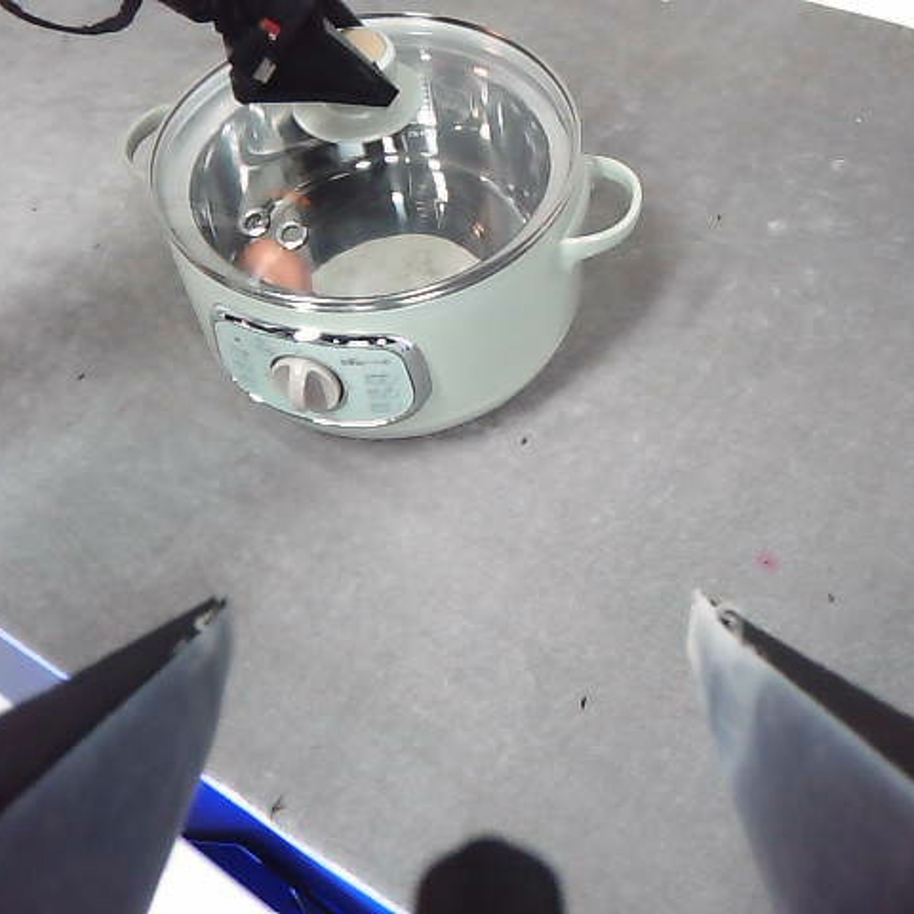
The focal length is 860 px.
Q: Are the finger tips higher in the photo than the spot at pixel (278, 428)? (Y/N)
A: N.
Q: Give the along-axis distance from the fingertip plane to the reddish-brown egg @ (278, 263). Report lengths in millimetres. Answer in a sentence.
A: Moving straight along its axis, the tool tip reaches the level of the reddish-brown egg @ (278, 263) after 423 mm.
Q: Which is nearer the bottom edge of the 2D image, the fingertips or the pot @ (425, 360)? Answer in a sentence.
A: The fingertips are closer to the bottom edge than the pot @ (425, 360).
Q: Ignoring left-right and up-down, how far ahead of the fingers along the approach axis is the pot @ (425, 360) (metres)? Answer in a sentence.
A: Along the tool axis, the pot @ (425, 360) sits beyond the tool tip by 0.333 m.
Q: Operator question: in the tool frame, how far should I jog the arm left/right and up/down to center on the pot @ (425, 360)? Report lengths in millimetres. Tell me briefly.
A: Move 28 mm left and 45 mm down.
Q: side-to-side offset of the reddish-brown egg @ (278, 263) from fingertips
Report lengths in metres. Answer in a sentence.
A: The lateral move that lines the hand up with the reddish-brown egg @ (278, 263) is 0.121 m left.
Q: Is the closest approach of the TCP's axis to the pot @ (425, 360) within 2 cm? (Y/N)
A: N
